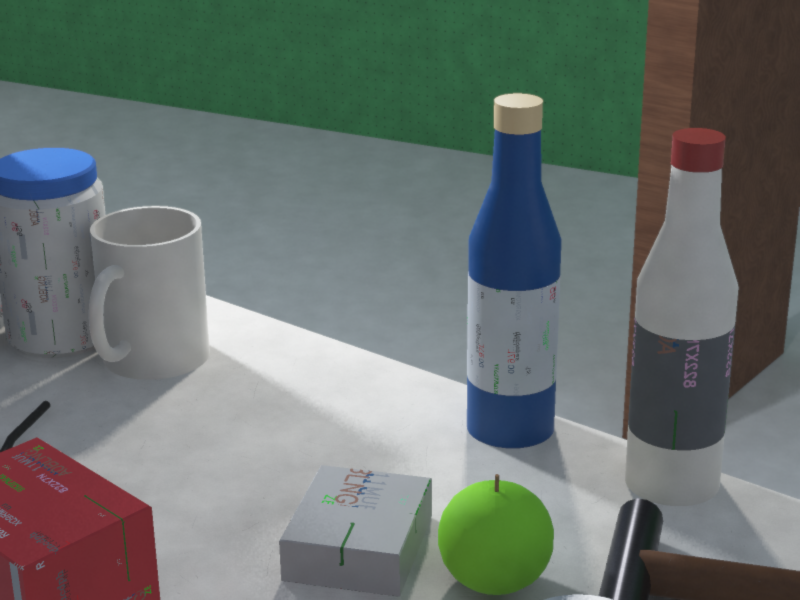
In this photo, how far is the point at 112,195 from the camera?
4108 millimetres

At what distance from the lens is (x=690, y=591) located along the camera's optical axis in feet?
2.688

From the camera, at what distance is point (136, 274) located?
1049 millimetres

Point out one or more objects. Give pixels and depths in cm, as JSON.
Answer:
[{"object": "box", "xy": [357, 530], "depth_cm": 85.0}, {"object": "bottle", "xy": [513, 289], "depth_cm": 94.0}]

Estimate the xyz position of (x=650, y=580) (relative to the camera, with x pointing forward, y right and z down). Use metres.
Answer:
(0.824, 0.139, 0.156)

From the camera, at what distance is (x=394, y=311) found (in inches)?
133.84

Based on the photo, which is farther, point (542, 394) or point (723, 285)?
point (542, 394)

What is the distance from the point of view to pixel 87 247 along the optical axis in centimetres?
109.1

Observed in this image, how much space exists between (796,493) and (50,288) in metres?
1.897

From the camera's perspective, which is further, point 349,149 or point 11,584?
point 349,149

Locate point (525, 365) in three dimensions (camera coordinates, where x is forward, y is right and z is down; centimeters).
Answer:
(96.3, 8.1, 4.3)

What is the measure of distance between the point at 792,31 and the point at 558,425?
1969 millimetres

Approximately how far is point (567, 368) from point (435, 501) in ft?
7.308

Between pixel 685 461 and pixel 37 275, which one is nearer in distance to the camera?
pixel 685 461

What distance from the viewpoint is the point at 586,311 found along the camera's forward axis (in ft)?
11.123

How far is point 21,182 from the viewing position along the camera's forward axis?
41.66 inches

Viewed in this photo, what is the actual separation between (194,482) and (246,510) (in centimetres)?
5.0

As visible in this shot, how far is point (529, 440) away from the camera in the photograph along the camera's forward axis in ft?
3.242
